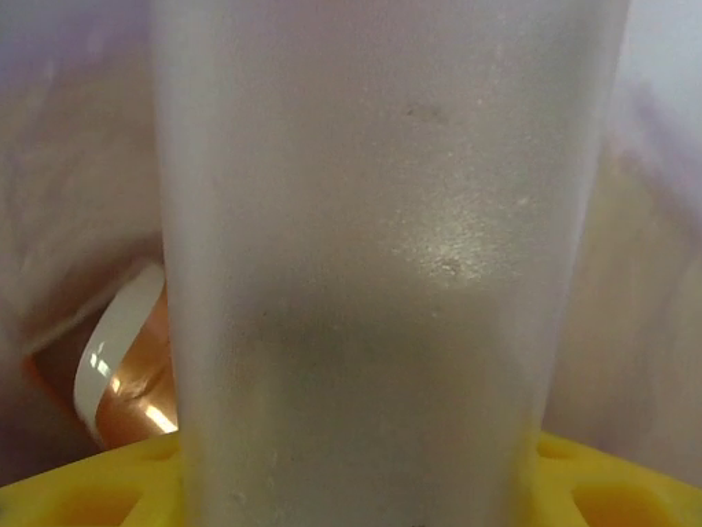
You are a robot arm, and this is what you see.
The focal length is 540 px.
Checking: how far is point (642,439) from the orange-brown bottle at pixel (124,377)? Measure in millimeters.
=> 179mm.
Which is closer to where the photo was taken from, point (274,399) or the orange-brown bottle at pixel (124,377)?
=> Point (274,399).
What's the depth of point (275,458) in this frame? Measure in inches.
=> 2.6in.
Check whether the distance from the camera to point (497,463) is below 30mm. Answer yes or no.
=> No.
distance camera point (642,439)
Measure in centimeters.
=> 19.1cm.
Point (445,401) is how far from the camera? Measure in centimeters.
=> 6.6cm.
